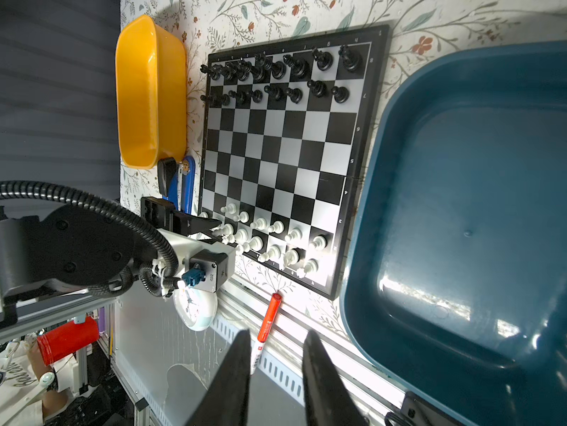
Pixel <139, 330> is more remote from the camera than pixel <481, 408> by 48.7 cm.
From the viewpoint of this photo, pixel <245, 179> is 36.0 cm away.
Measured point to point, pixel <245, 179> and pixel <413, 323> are 27.0 cm apart.
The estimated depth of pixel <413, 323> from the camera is 25.7 cm.
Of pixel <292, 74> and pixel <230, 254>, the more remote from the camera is pixel <292, 74>.
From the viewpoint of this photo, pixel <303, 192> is 30.3 cm away.
